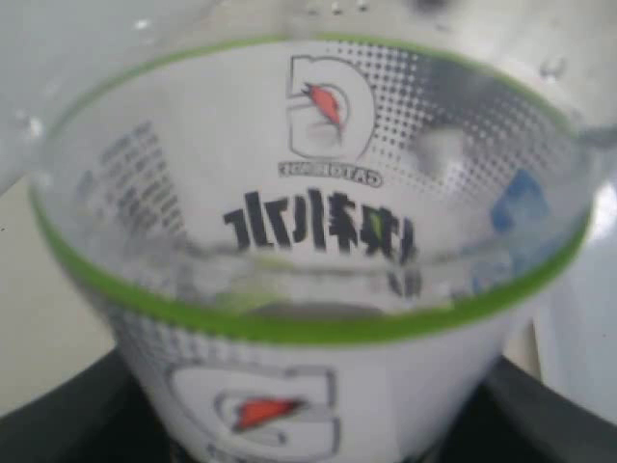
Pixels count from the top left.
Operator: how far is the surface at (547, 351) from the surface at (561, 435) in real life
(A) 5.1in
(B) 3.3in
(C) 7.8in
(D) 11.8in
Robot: (A)
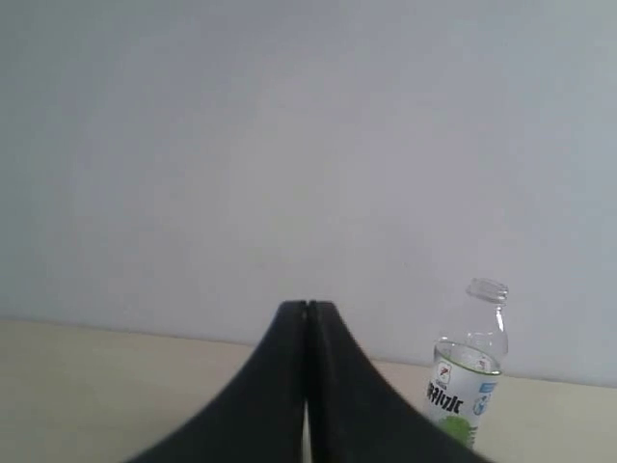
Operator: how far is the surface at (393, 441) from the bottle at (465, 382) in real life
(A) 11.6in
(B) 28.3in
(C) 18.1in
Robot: (C)
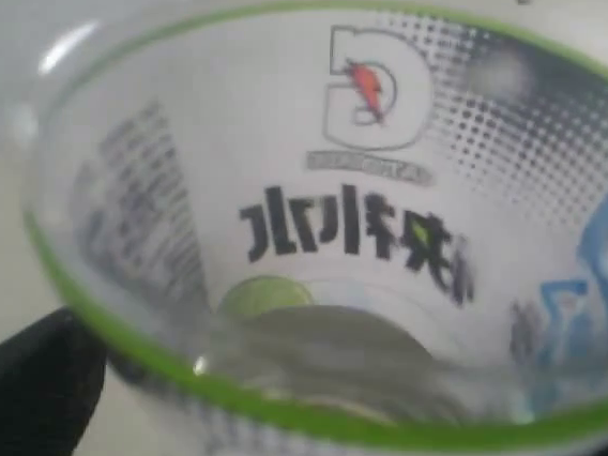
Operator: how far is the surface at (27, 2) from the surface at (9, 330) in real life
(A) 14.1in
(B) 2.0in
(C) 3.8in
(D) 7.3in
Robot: (D)
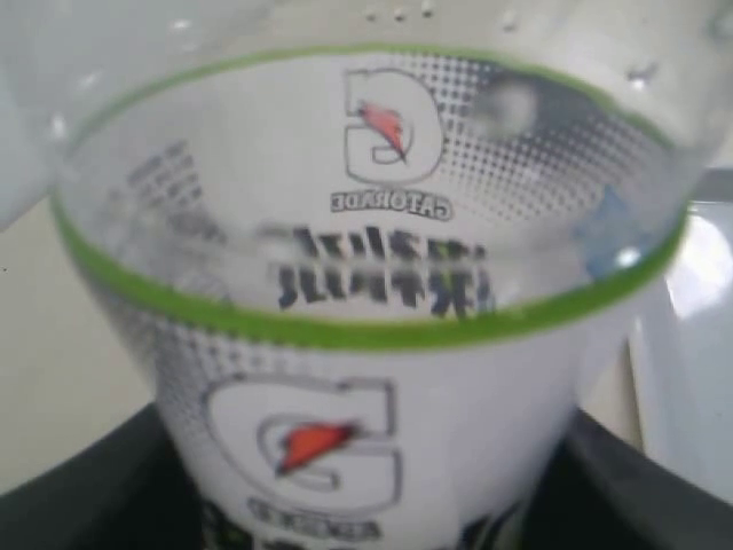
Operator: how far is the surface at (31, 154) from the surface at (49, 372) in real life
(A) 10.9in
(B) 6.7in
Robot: (B)
